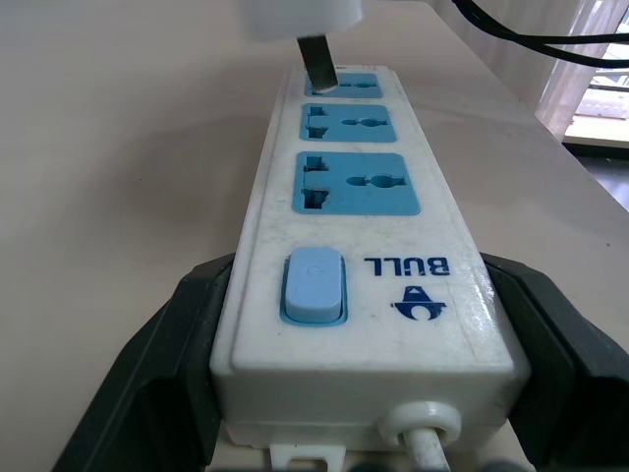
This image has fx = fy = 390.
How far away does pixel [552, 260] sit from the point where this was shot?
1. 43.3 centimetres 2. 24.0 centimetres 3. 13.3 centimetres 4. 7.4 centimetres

3

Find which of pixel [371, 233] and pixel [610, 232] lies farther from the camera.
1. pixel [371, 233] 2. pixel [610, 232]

2

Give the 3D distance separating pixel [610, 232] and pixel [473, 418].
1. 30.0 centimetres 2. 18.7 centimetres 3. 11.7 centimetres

3

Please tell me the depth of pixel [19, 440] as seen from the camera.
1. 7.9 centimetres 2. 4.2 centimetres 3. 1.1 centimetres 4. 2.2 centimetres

1

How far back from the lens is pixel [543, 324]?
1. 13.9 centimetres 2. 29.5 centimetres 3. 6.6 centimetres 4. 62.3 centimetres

3

